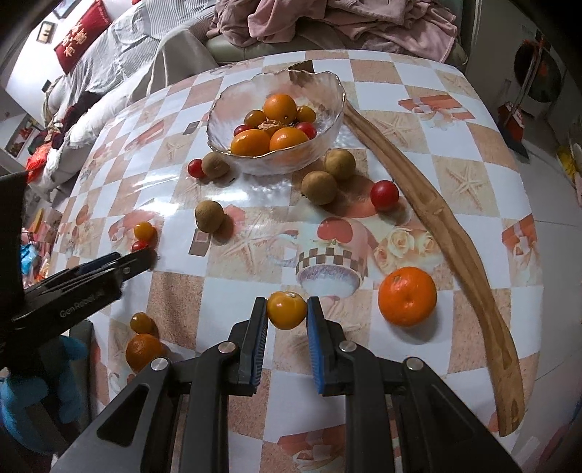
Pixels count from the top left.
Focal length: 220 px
- What depth does the camera see pixel (340, 200) at (millimeters)?
- 172 mm
- Locate a small orange-yellow round fruit with one point. (Use "None" if it's out of view.)
- (286, 310)
- Pixel (283, 277) and the glossy checkered worktop at (455, 160): distance (millimeters)? (Use "None" if it's out of view.)
- 196 mm
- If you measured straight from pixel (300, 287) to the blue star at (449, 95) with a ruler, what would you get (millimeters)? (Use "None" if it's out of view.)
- None
